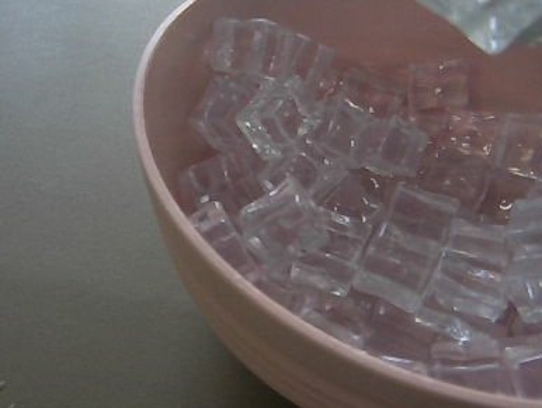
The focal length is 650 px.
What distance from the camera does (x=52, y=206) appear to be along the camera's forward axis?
0.284 m

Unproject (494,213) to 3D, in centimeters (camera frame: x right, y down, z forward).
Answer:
(8.6, 0.4, 26.1)

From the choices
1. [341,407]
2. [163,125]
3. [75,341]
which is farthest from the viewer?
[75,341]

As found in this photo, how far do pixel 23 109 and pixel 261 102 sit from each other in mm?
143

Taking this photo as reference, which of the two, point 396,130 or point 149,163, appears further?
point 396,130

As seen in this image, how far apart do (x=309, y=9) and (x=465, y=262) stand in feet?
0.396

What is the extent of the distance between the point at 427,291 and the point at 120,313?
4.55 inches

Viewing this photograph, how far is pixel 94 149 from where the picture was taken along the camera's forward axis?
311mm

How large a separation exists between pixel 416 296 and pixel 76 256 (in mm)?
137

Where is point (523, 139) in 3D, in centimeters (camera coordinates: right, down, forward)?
(10.0, -2.6, 27.1)

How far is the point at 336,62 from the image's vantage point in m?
0.282

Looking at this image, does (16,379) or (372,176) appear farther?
(372,176)

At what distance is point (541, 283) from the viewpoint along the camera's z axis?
218mm

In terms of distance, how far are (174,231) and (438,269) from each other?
105mm

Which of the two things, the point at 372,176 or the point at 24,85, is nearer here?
the point at 372,176

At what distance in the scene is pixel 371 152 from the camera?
26.0cm

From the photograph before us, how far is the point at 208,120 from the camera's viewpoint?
0.241 metres

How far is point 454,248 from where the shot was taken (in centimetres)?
23.8

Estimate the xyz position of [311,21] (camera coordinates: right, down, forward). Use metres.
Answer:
(0.017, -0.076, 0.276)

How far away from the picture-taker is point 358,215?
0.808 ft

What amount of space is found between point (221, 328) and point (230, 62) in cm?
10.8

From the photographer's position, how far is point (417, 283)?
0.744 feet

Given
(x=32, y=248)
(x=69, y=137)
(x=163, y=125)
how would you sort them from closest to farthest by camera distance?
(x=163, y=125) < (x=32, y=248) < (x=69, y=137)
